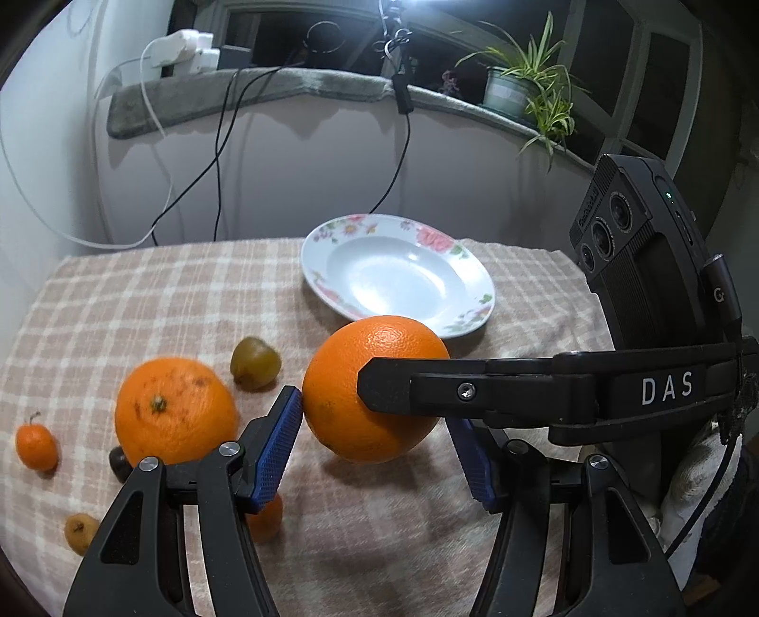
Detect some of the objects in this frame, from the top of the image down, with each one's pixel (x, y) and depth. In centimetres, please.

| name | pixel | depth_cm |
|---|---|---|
| white floral plate | [361, 266] | 28.1 |
| small brown fruit | [254, 365] | 16.4 |

